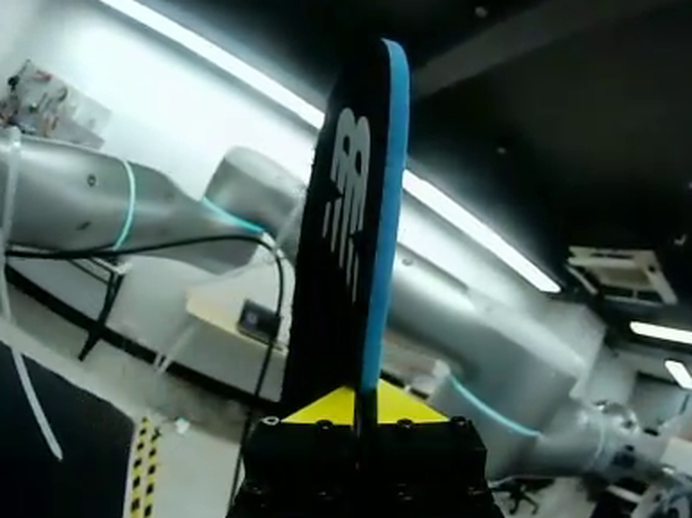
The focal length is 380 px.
point x=598, y=195 distance from lens: 9.7 feet
point x=657, y=242 camera range: 8.6 feet
foreground pick, point x=95, y=311 vs point x=515, y=142: point x=95, y=311
camera range to point x=118, y=8: 7.3 feet
point x=456, y=200 depth estimate: 10.8 feet
